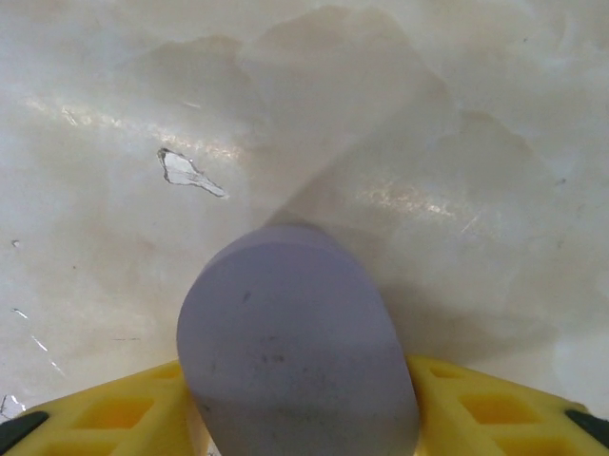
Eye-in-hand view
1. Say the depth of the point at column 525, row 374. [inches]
~3.8 in
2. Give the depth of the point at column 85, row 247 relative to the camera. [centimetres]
~8.9 cm
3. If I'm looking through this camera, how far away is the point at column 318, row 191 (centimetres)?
~8.7 cm
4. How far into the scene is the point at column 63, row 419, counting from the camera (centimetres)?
~6.2 cm
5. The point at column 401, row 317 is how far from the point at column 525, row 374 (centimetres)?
~3.7 cm
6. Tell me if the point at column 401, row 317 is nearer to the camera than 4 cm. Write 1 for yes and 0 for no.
0
